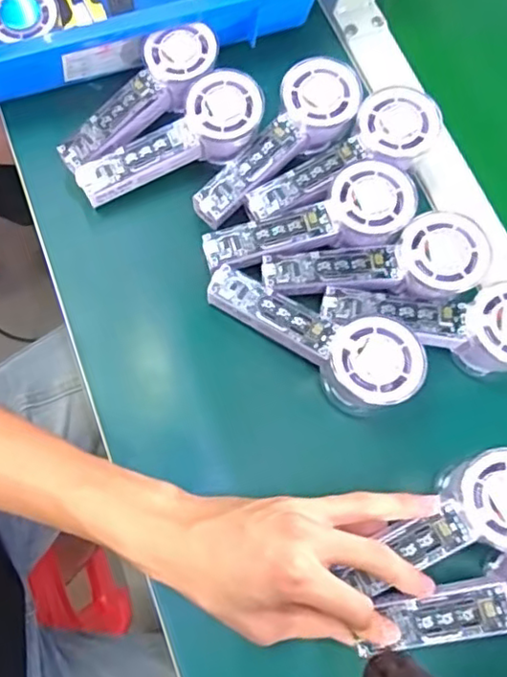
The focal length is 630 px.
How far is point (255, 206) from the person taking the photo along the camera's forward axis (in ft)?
1.519

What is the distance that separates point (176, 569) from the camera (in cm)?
38.3

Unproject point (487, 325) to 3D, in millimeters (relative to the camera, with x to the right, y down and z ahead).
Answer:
(148, -12, 441)

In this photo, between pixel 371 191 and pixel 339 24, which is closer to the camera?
pixel 371 191

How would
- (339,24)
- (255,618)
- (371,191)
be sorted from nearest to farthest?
(255,618)
(371,191)
(339,24)

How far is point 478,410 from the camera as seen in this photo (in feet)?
1.616

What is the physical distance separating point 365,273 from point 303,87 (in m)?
0.147

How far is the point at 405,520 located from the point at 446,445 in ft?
0.273

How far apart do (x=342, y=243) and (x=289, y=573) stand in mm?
221

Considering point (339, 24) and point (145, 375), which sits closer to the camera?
point (145, 375)

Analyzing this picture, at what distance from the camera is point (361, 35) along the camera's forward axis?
1.820 ft

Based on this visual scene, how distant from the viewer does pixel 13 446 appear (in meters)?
0.386

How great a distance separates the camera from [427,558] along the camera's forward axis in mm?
417

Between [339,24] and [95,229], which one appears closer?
[95,229]

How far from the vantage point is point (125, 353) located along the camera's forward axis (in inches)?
18.80

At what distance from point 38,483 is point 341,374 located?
205 millimetres

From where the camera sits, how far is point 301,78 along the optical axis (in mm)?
466

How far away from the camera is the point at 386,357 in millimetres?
419

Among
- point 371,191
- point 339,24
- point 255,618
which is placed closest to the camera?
point 255,618

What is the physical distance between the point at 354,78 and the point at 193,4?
0.133 m

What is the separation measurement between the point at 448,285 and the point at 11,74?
355mm

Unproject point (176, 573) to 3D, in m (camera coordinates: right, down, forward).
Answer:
(-0.048, 0.137, 0.383)

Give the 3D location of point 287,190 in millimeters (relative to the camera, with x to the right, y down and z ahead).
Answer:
(23, -112, 467)
